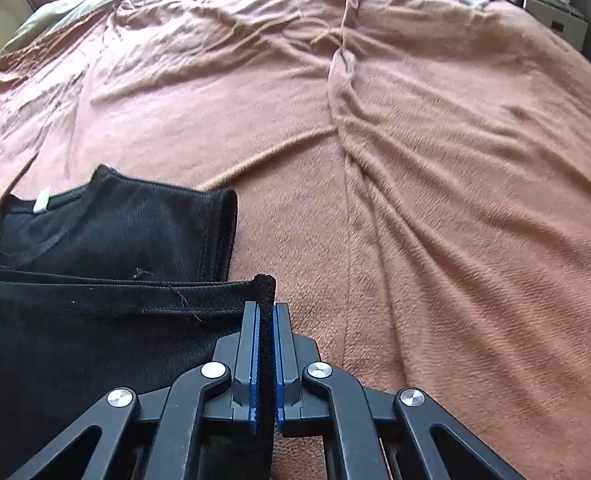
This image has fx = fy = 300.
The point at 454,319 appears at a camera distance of 131 mm.
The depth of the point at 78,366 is 135 mm.
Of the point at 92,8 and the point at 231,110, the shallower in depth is the point at 231,110.
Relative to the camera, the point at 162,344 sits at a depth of 141 mm.
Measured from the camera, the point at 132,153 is 244 mm away.
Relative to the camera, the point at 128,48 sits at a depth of 372 mm.
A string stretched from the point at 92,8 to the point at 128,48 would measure 489 mm.
